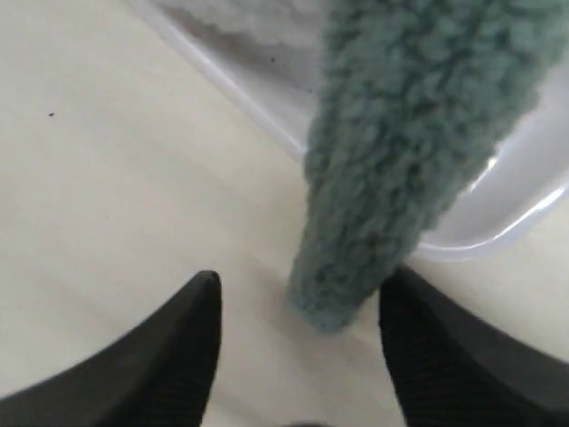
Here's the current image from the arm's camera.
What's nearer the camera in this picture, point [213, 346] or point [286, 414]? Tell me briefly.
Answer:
Closer: point [213, 346]
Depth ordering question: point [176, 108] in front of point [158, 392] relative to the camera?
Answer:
no
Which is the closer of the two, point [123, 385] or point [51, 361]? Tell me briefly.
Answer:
Point [123, 385] is the nearer one.
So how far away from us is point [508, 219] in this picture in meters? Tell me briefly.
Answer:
Around 0.158 metres.
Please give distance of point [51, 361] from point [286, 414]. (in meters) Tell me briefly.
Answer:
That's roughly 0.104 metres.
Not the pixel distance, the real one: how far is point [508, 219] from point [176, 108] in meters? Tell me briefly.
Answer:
Best guess: 0.129 metres.
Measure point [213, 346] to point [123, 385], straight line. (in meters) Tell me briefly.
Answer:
~0.048 metres
